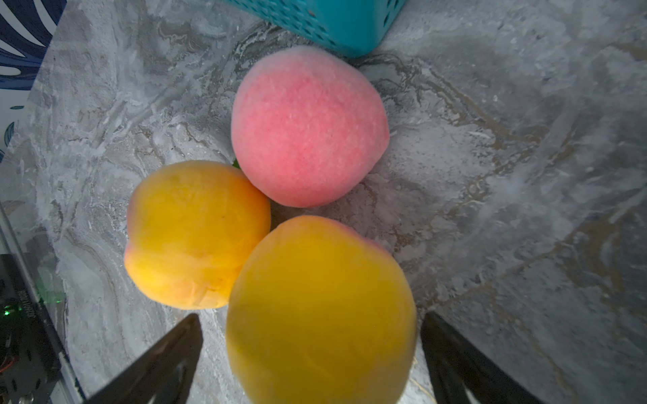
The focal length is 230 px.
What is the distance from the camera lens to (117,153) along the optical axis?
0.811 feet

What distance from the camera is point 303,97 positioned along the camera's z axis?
3.49 inches

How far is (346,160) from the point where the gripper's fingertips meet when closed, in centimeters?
6.7

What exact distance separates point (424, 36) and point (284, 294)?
16.0cm

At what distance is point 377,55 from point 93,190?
1.052 ft

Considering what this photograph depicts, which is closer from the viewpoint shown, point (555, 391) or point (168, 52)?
point (555, 391)

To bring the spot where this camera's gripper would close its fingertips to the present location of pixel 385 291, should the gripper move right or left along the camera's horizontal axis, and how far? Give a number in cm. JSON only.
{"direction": "right", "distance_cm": 2.5}

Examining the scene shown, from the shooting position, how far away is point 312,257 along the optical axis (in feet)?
0.26

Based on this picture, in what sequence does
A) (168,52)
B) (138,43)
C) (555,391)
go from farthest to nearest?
(138,43), (168,52), (555,391)

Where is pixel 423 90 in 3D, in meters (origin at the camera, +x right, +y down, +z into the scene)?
(0.067, -0.061, 0.137)

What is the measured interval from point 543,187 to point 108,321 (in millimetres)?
354

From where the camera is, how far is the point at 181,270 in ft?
0.35

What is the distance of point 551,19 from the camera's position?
0.12 m

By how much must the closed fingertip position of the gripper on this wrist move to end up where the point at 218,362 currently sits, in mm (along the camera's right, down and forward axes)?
(-72, 64, 73)

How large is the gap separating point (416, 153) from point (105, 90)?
352mm

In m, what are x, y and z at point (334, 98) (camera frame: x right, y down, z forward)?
(0.008, -0.037, 0.090)

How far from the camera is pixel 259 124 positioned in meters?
0.09

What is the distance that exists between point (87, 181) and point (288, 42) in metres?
0.28

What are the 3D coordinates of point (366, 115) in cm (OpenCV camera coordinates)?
(2.2, -3.2, 9.6)

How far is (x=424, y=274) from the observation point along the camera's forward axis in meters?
0.13

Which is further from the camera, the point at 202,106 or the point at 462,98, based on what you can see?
the point at 202,106

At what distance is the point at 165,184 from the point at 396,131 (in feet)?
0.43

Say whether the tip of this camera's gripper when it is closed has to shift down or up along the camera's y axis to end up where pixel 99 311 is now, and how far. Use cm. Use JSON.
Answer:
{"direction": "down", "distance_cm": 5.7}

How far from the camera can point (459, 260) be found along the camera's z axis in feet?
0.40

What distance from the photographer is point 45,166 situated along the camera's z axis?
0.30 meters

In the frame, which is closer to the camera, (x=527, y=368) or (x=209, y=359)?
(x=527, y=368)

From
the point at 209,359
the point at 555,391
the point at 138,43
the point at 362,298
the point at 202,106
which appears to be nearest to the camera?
the point at 362,298
